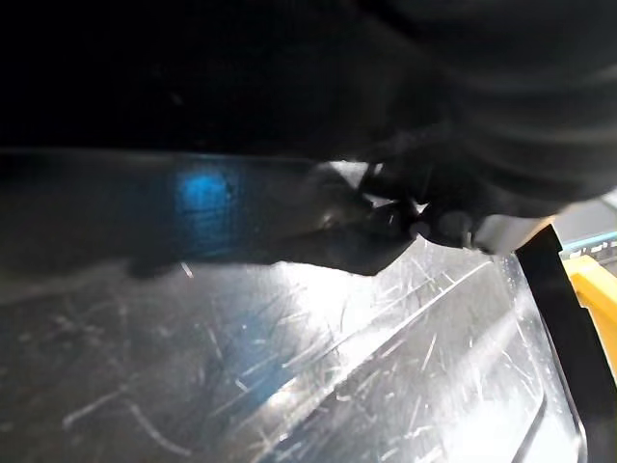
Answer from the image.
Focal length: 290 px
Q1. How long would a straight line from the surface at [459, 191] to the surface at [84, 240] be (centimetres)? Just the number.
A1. 7.7

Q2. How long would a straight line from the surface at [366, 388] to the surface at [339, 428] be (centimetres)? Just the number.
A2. 1.1

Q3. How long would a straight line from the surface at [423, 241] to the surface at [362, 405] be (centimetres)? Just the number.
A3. 7.2

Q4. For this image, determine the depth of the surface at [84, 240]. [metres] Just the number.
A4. 0.043

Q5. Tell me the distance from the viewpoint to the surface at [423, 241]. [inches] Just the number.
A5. 4.7

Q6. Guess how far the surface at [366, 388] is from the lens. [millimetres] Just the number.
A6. 70

